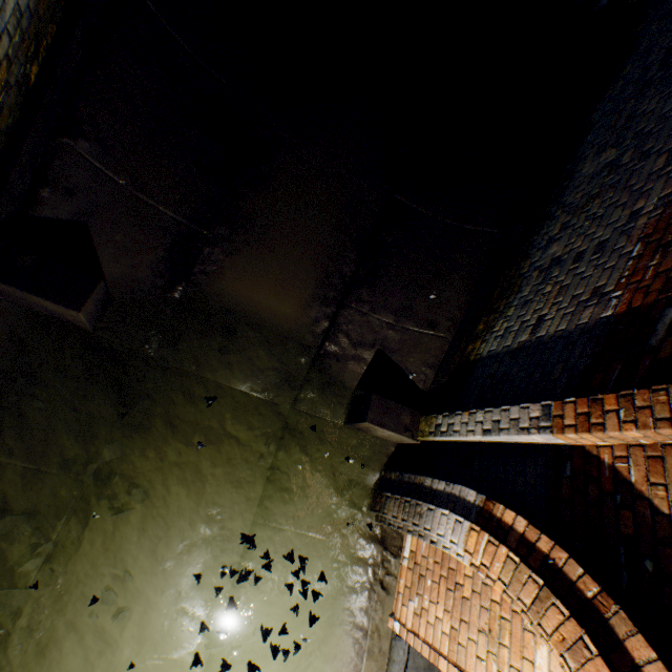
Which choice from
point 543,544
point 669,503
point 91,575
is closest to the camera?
point 669,503

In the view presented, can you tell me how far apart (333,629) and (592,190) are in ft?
16.6

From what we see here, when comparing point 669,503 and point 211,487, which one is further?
point 211,487

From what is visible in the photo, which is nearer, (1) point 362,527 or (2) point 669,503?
(2) point 669,503

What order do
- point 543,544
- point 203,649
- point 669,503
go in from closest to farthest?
point 669,503 < point 543,544 < point 203,649

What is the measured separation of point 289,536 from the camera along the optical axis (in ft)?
11.9

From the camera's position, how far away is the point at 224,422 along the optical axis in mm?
3795

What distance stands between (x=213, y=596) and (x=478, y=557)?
8.54ft

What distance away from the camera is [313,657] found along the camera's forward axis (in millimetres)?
3297

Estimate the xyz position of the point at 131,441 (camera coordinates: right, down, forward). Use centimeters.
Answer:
(-205, 106, 338)

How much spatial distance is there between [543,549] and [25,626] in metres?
4.01

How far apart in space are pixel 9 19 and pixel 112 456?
338cm

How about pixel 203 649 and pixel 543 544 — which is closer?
pixel 543 544

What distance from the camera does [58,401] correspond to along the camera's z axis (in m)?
3.08

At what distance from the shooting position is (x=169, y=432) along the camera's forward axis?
139 inches

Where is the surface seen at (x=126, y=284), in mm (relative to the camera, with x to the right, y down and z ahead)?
(-2094, -520, 3359)

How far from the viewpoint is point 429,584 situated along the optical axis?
3.28 metres

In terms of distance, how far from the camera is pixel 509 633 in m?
2.50

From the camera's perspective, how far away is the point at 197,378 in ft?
12.5

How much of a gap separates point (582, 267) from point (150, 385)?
4.39 metres

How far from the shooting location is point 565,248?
3.30 meters

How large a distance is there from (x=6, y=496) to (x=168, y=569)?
1511 millimetres

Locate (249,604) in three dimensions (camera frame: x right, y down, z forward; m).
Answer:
(-0.86, 2.65, 3.32)
